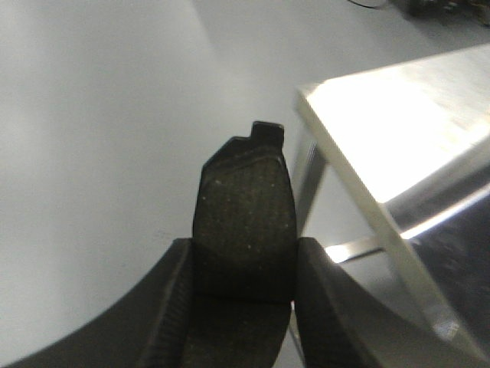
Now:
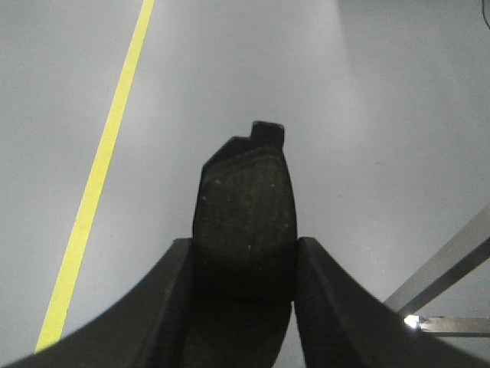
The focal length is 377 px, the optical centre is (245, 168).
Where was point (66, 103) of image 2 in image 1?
out of view
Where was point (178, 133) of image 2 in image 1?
[51, 150]
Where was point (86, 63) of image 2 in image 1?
out of view
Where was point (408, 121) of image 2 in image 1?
[276, 86]
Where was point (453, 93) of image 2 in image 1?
[310, 52]
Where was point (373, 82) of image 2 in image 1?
[238, 56]
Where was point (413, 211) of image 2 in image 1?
hidden
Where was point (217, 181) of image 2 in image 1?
moved
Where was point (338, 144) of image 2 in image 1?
[218, 122]
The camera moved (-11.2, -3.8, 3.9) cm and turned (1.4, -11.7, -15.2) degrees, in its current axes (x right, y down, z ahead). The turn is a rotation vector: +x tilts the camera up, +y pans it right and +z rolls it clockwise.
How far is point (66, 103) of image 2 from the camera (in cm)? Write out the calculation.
Same point in image 1: out of view, so can't triangulate
Depth by eye ~ 144.5 cm
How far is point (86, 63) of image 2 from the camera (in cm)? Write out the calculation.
Same point in image 1: out of view, so can't triangulate
Depth by eye ~ 159.2 cm
